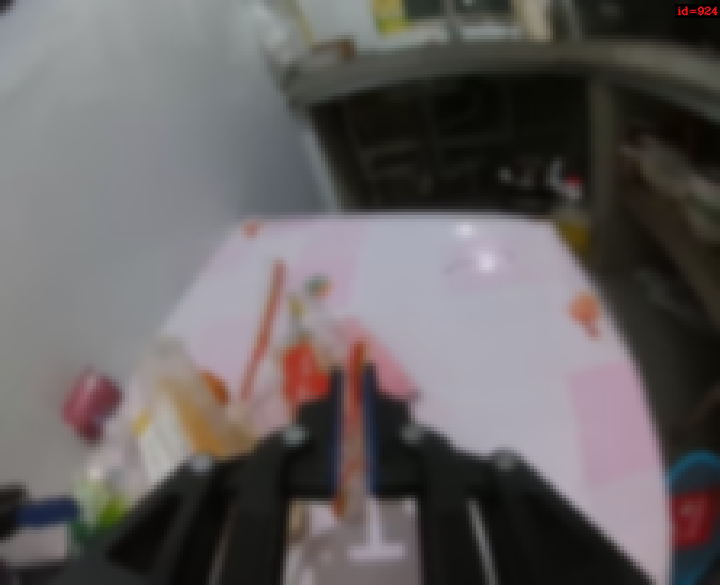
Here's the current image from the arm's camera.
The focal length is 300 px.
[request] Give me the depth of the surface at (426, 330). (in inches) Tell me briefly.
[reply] Approximately 10.7 inches.
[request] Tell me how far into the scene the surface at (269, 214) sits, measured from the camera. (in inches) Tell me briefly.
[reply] Depth: 31.0 inches.
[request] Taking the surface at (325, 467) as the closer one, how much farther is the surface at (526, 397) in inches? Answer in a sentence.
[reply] I'd say 4.9 inches.
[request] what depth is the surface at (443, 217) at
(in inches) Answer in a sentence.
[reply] The surface at (443, 217) sits about 16.6 inches away.
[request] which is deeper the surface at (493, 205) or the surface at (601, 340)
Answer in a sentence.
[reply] The surface at (493, 205) sits farther back.
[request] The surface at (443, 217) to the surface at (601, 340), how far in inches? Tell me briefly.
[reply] Looks like 11.1 inches.
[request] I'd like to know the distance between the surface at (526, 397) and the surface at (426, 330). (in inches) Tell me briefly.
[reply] About 4.4 inches, straight-line.
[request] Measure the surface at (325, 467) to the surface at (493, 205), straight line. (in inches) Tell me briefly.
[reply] Looks like 57.8 inches.
